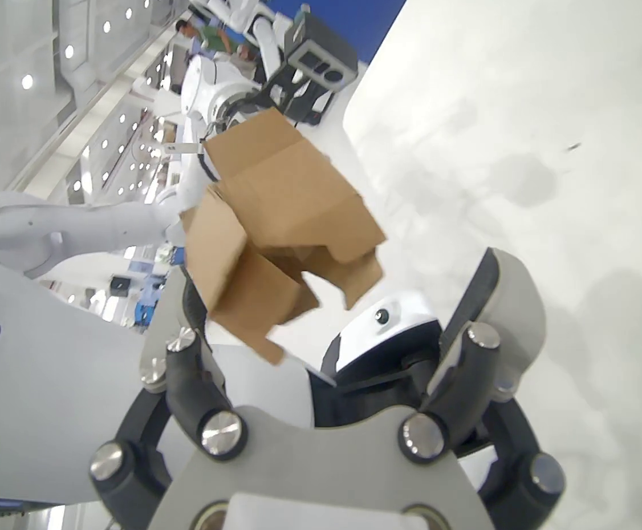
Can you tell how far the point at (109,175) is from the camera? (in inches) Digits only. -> 209.9
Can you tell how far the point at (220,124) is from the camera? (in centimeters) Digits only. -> 27.8
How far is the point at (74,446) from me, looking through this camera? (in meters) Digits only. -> 0.282
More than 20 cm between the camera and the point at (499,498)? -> No
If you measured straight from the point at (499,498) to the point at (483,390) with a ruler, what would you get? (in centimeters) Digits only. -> 2.6
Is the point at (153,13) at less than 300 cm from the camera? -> No
